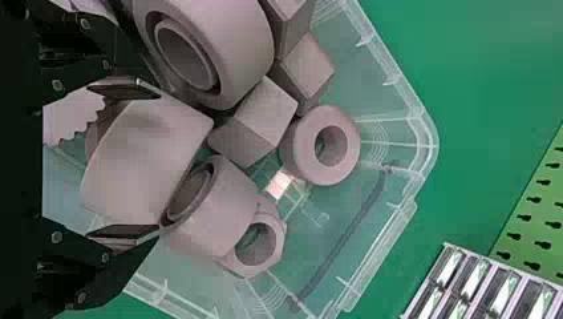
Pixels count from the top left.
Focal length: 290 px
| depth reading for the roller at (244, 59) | 20.0 centimeters. |
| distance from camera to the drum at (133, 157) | 19.9 centimeters. |
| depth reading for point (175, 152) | 20.9 centimeters. |
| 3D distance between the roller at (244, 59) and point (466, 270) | 52.0 centimeters. |
